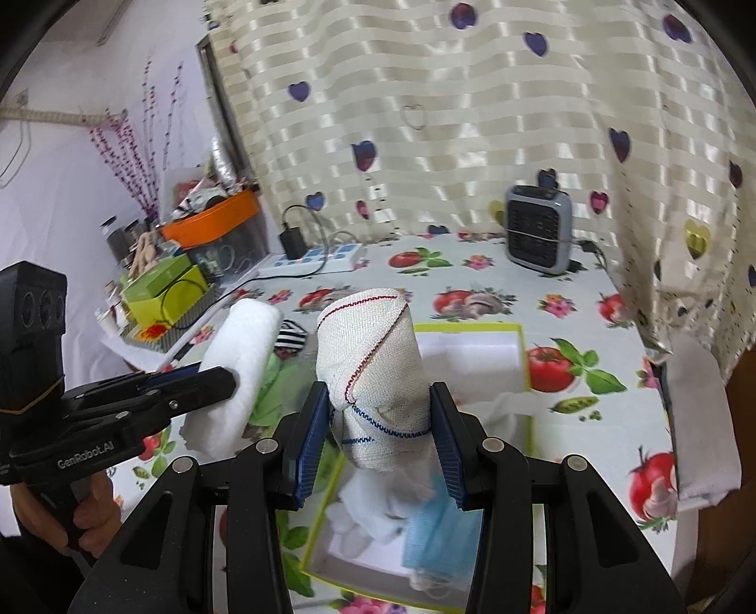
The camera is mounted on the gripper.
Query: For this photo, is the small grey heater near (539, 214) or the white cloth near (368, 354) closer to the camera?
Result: The white cloth.
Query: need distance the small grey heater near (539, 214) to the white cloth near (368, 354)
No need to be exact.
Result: 384mm.
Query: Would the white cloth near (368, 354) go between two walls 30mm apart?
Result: No.
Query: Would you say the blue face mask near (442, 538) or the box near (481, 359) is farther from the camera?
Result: The box.
